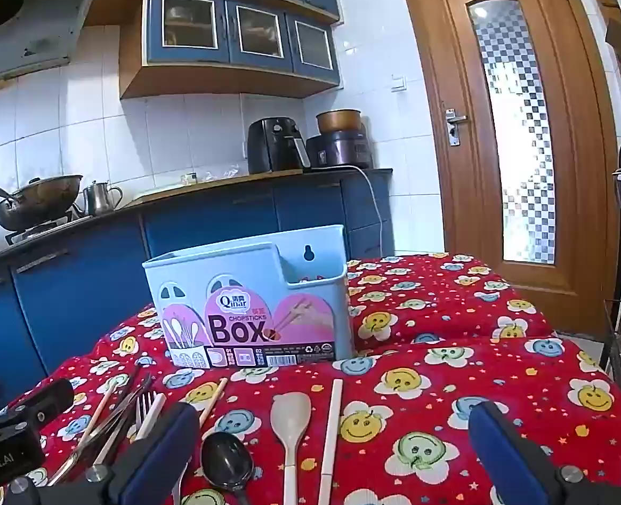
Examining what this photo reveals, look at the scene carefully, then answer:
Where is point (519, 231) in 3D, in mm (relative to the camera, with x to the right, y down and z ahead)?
(933, -132, 1260)

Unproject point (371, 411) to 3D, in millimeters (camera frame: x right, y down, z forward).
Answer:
(38, 100, 186)

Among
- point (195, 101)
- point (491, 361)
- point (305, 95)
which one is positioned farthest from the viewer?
point (305, 95)

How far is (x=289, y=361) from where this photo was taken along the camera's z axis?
274 millimetres

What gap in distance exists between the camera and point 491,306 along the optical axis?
30.8cm

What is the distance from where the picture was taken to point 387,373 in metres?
0.23

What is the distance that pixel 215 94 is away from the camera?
1.48 meters

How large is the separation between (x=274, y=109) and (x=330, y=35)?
0.56 metres

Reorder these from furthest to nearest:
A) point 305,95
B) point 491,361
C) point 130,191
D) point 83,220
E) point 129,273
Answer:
point 305,95, point 130,191, point 129,273, point 83,220, point 491,361

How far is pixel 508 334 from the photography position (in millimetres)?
273

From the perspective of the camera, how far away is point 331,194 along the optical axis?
1346 mm

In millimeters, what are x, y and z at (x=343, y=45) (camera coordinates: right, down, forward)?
(160, -1215, 1618)

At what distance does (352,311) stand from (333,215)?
3.391ft

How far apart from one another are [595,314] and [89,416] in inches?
66.84

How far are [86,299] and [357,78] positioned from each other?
1.64 meters

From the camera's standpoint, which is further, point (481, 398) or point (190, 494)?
point (481, 398)

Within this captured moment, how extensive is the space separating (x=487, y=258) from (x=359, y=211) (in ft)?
2.11

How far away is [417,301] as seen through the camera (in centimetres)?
35.6

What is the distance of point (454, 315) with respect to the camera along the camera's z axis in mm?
307

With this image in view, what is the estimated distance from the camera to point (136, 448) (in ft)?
0.22

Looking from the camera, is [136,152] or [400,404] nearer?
[400,404]

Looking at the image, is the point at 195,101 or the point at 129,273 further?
the point at 195,101

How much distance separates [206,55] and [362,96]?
34.55 inches
